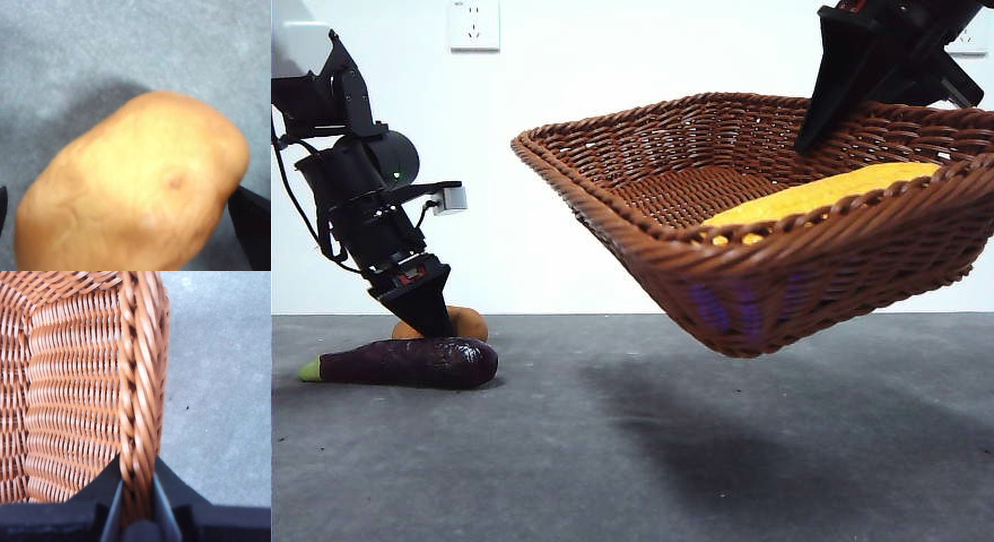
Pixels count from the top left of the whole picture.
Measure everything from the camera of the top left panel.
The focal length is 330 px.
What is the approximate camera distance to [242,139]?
0.406 feet

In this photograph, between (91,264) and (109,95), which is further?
(109,95)

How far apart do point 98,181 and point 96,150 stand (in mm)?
11

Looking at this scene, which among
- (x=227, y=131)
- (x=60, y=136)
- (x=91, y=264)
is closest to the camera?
(x=91, y=264)

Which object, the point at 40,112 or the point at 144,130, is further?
the point at 40,112

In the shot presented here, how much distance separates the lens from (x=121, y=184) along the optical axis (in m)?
0.107

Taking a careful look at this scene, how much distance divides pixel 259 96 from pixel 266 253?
0.084 metres

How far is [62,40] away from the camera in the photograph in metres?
0.165

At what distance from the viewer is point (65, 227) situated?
103 millimetres

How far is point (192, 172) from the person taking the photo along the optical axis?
0.364ft

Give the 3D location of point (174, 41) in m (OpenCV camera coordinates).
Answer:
(0.019, -0.048, 0.168)

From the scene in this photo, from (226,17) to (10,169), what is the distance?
0.133m

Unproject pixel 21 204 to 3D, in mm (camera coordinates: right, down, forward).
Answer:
(-41, 25, 118)

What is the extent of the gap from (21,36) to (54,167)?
8.5 cm

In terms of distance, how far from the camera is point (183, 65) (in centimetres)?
16.7

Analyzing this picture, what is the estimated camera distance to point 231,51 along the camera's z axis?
16.9 centimetres

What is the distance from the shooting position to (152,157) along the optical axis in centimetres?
11.0

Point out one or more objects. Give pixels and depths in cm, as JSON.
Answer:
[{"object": "grey table", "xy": [26, 43], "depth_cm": 16.4}, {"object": "rounded orange-brown potato", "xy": [132, 194], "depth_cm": 10.6}]
